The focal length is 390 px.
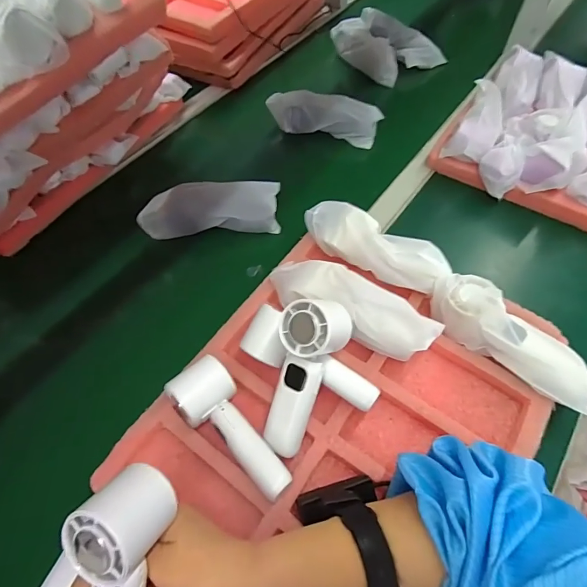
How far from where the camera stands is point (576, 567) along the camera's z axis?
23.2 centimetres

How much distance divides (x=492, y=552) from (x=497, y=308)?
0.766 feet

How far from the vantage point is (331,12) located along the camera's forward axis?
0.960 metres

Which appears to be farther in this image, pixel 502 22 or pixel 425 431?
pixel 502 22

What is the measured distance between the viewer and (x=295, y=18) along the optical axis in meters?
0.882

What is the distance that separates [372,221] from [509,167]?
0.236 meters

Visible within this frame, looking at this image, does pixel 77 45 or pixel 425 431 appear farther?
pixel 77 45

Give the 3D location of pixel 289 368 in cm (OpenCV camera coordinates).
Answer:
(-0.4, 7.2, 38.2)

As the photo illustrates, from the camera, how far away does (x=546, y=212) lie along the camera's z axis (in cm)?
57.9

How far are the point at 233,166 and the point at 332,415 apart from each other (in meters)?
0.518

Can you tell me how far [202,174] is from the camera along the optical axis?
28.49 inches

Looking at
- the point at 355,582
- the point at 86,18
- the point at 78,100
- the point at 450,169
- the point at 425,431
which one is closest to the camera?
the point at 355,582

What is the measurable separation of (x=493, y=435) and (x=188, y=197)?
0.473 meters

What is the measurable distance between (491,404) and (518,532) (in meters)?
0.176

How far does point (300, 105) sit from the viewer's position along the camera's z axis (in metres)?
0.674

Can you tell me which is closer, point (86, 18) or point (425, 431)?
point (425, 431)

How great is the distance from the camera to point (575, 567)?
0.232 metres

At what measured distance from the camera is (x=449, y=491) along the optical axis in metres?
0.294

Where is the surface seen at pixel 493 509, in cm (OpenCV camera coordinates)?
(13.8, 14.9, 28.3)

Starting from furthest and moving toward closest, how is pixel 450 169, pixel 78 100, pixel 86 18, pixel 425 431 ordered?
pixel 450 169, pixel 78 100, pixel 86 18, pixel 425 431

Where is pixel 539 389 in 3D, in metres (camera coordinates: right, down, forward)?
(0.247, 0.096, 0.409)

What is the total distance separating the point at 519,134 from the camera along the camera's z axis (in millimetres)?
584

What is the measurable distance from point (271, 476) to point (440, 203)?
0.495m
